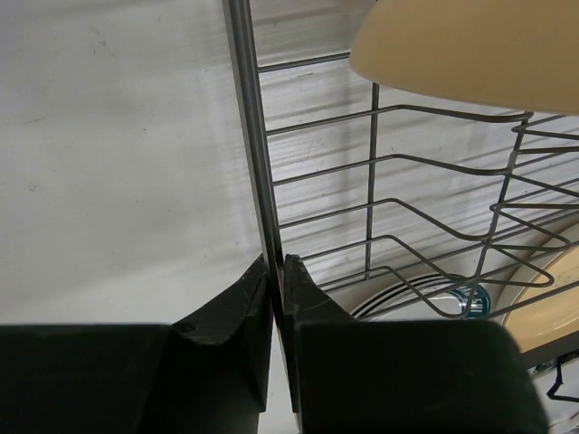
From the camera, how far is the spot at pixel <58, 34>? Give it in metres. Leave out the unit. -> 0.145
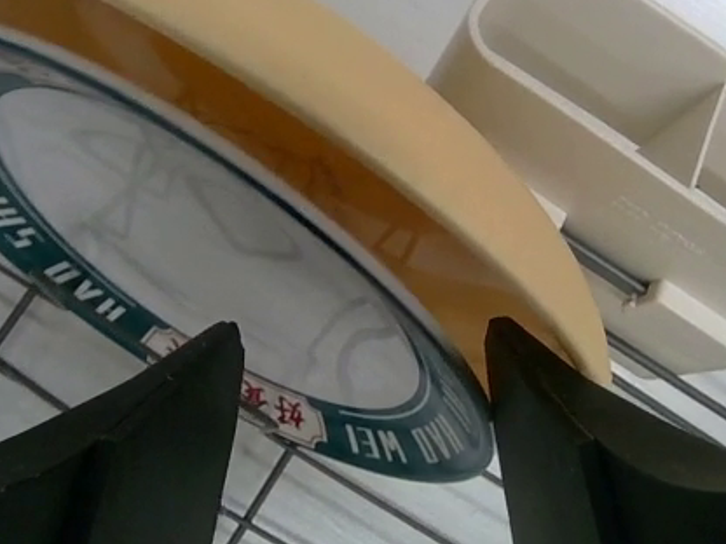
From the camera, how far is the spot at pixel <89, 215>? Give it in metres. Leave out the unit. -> 0.202
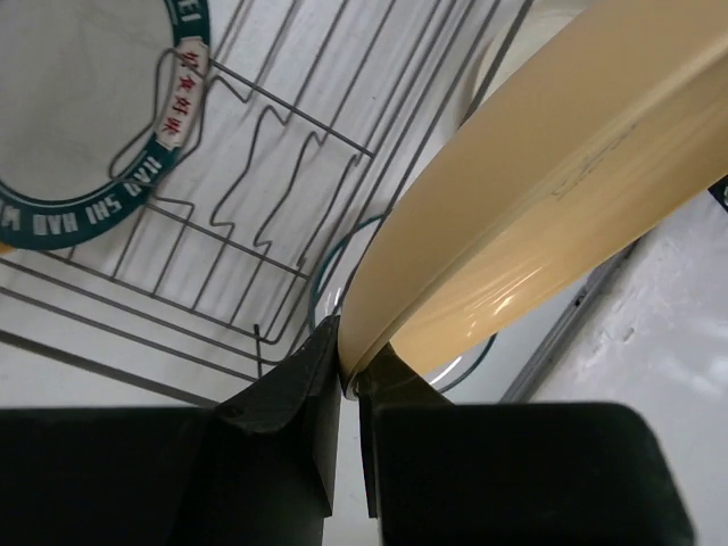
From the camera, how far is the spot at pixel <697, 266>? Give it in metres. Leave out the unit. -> 0.493
